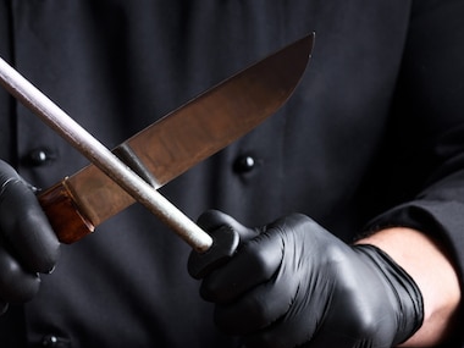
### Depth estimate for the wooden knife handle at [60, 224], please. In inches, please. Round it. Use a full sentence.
From the lens, the wooden knife handle at [60, 224] is about 36 in away.

